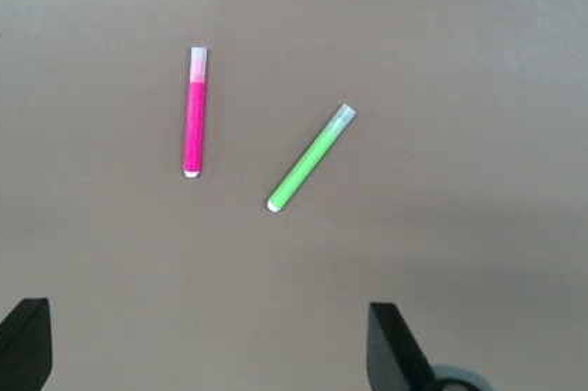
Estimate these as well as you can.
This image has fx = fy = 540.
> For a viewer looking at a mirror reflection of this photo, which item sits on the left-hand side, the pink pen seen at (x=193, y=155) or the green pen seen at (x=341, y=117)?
the green pen
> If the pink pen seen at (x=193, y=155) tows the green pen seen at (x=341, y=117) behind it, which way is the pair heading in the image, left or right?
left
